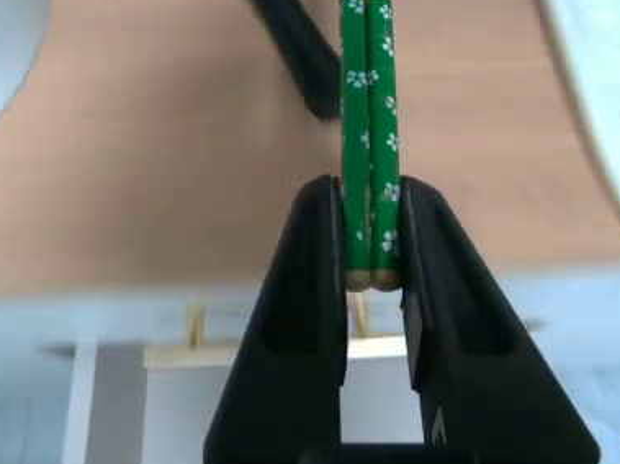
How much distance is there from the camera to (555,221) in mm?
209

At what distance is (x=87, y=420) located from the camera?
0.413 m

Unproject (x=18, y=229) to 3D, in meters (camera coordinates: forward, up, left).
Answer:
(0.211, 0.001, 0.113)

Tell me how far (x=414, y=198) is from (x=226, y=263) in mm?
103

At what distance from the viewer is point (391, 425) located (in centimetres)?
54.8

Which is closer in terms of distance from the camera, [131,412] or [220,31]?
[220,31]

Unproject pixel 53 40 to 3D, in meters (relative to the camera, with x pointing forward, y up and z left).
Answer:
(0.241, 0.087, 0.116)

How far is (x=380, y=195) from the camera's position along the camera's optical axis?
0.119 metres

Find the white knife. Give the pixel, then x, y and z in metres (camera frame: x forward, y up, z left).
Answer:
[607,61], at (0.223, 0.074, -0.129)

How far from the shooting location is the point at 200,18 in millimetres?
251

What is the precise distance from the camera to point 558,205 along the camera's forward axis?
0.211 m

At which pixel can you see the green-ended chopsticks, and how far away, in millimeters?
[365, 77], 131 millimeters

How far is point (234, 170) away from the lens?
22.0 centimetres

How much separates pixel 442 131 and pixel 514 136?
0.031 metres

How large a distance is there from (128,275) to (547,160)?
173 millimetres

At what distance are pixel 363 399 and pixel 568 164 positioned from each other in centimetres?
39.9

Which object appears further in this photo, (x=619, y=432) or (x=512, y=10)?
(x=619, y=432)

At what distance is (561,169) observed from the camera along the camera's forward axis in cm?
21.7

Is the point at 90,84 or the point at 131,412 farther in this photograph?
the point at 131,412
